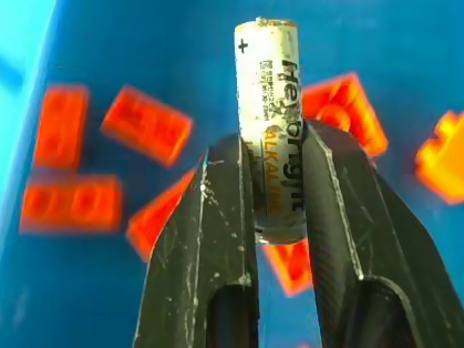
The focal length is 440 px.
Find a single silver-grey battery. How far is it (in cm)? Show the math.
Location: (269, 110)
Edge pixels: (265, 18), (277, 244)
Size in the image = √((277 - 265)² + (244 - 18)²) = 226 px
Actual size ≈ 4.9 cm
Depth = focal length × actual size / size in the image = 440 × 4.9 / 226 = 9.5 cm
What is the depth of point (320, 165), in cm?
8.2
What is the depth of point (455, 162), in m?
0.16
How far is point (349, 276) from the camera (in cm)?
6.1
